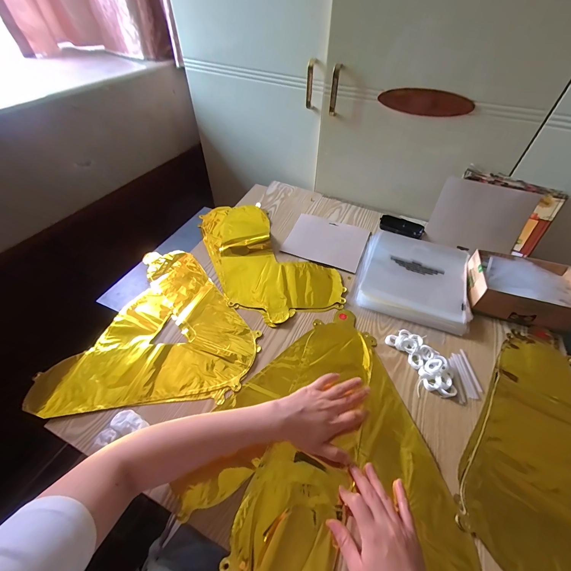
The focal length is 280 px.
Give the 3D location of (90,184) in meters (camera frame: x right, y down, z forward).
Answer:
(-0.674, -0.348, 0.956)

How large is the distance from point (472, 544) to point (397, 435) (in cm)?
13.7

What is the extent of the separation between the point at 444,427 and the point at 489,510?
103 millimetres

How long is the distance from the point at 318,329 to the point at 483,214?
500 mm

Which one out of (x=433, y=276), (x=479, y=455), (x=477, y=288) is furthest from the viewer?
(x=433, y=276)

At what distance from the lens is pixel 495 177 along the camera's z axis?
0.65 meters

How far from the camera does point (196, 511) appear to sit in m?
0.36

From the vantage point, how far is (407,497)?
0.37m

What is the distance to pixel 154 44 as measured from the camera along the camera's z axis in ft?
3.34

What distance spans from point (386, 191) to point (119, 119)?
0.90 metres

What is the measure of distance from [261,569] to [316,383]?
0.726ft

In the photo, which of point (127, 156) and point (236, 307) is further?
point (127, 156)

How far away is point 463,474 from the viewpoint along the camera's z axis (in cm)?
39.1

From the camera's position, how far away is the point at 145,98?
37.71 inches

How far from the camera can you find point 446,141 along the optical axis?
665mm

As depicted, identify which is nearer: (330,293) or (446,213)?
(330,293)

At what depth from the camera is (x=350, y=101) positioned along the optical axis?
68.5 centimetres

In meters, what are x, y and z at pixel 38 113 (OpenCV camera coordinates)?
(-0.593, -0.413, 0.664)

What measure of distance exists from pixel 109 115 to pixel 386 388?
1.10 meters

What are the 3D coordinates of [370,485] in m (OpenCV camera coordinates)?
(0.113, 0.265, 0.367)

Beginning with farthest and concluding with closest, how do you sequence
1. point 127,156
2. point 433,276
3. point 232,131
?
1. point 232,131
2. point 127,156
3. point 433,276

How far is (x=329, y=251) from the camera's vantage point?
0.70 m

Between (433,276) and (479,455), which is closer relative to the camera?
(479,455)
